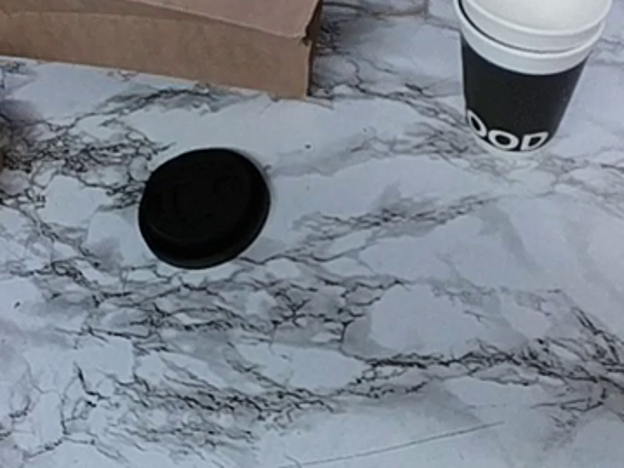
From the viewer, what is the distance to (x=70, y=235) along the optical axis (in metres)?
0.40

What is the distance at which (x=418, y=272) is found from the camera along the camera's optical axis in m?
0.35

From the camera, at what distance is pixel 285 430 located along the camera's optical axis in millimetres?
320

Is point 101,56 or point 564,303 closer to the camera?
point 564,303

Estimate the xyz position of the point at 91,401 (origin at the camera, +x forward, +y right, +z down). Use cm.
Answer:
(34.2, -13.5, 10.2)

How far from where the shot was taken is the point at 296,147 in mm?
412

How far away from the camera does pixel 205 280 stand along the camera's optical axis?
37.2 cm

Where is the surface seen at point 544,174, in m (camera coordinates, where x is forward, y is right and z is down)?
(0.376, 0.154, -0.040)

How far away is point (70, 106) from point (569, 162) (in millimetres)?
390

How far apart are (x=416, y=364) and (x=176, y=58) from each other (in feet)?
0.81

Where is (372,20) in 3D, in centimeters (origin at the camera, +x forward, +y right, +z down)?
(46.6, 5.1, -17.3)

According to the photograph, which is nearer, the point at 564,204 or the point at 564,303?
the point at 564,303

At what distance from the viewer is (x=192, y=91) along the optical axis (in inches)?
17.86

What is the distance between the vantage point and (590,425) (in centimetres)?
29.7

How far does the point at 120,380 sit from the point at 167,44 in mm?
215

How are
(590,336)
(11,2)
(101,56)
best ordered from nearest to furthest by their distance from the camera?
1. (590,336)
2. (11,2)
3. (101,56)

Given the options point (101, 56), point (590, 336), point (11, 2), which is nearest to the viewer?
point (590, 336)

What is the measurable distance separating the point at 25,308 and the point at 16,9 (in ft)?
0.68

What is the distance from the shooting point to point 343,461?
12.09 inches

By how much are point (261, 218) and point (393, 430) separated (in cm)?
15.6

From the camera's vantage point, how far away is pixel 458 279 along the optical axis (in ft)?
1.15

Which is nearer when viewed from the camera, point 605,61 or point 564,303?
point 564,303

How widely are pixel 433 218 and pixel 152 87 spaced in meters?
0.25
